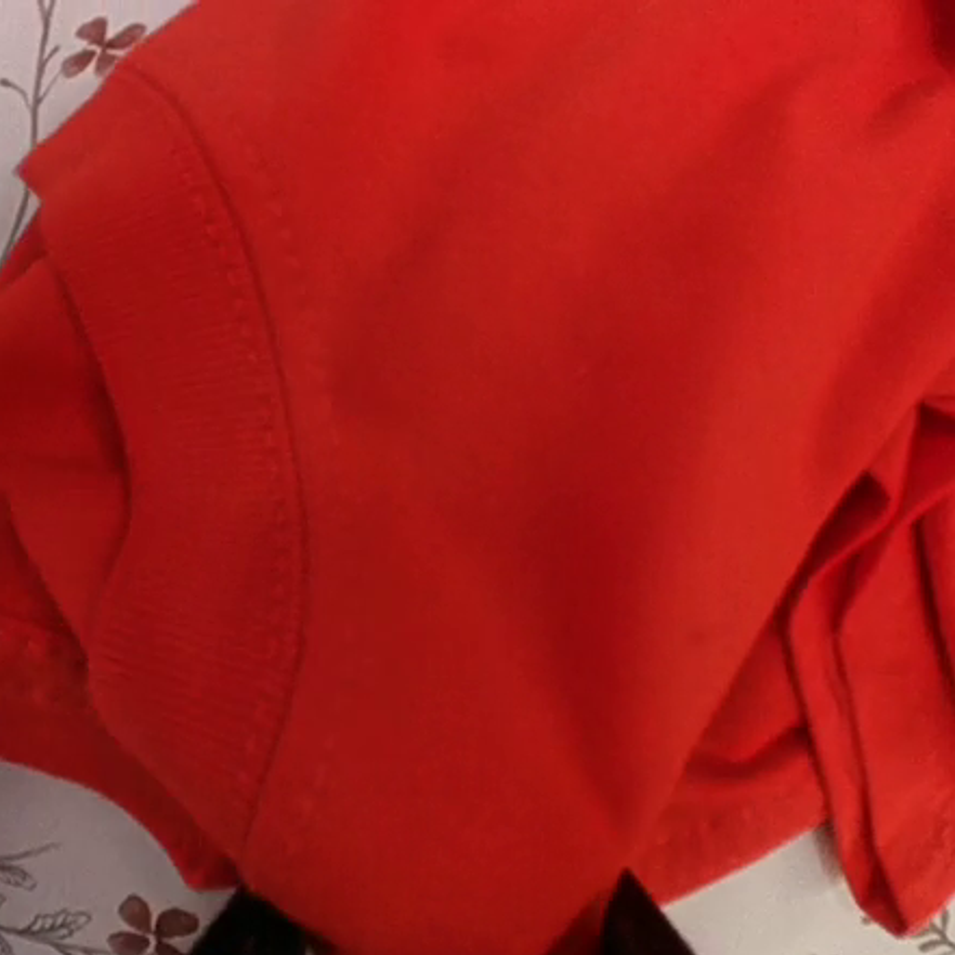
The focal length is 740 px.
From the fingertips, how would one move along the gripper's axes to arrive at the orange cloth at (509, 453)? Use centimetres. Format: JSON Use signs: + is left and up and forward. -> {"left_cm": -0.7, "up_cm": 6.0, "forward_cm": 0.7}
